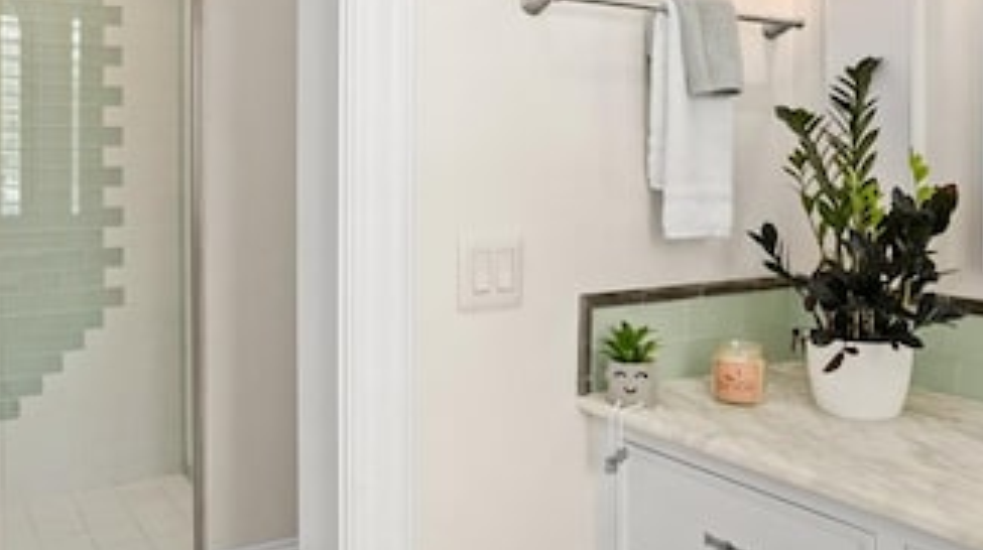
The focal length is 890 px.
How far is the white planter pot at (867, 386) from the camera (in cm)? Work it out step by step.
Edge pixels: (807, 378), (912, 378)
Real span ≈ 17.4 cm
Span in the image = 912 − 807 = 105 px
Distance = focal length × real span / span in the image = 890 × 17.4 / 105 = 147.5 cm
